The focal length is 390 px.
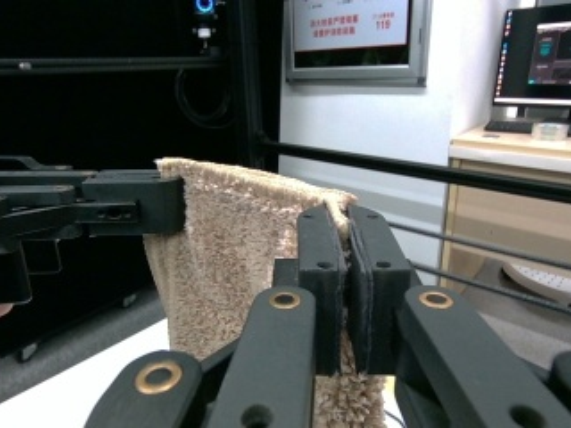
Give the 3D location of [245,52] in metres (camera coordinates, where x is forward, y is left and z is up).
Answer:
(1.383, 0.141, 0.574)

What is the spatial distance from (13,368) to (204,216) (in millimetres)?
1674

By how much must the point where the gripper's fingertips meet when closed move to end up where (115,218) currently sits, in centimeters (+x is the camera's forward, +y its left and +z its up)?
(5.6, 8.6, 0.5)

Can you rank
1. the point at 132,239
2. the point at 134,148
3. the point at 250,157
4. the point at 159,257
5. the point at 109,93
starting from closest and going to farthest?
the point at 159,257
the point at 109,93
the point at 134,148
the point at 250,157
the point at 132,239

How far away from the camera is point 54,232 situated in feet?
0.53

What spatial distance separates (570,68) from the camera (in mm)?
1328

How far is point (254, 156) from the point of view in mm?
1526

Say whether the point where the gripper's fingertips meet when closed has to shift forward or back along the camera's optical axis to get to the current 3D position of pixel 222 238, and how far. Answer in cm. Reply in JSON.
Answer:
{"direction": "forward", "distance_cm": 5.3}

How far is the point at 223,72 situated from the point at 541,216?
4.055 feet

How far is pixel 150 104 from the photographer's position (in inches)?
54.71

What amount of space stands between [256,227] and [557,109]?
1703 millimetres

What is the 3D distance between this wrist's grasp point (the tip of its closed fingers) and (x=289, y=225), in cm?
2.4

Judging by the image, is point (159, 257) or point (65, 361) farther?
point (65, 361)

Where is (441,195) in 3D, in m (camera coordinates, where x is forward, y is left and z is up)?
(1.389, -0.572, 0.069)

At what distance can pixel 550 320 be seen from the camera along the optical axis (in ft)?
4.85

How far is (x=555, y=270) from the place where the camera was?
1.21 m

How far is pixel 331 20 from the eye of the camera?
1.44 meters

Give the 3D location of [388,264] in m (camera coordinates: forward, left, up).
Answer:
(0.077, -0.021, -0.010)

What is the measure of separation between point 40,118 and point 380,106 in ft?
3.61

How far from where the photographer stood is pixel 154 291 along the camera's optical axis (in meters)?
1.87

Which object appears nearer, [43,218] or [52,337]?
[43,218]

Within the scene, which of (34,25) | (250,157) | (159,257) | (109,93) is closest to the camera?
(159,257)

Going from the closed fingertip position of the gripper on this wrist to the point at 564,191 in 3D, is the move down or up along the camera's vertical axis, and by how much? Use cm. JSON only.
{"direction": "up", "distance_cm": 5.7}

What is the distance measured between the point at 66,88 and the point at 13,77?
0.437 ft

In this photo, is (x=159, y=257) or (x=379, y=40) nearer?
(x=159, y=257)

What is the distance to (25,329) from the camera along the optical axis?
4.688ft

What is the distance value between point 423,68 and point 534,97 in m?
0.53
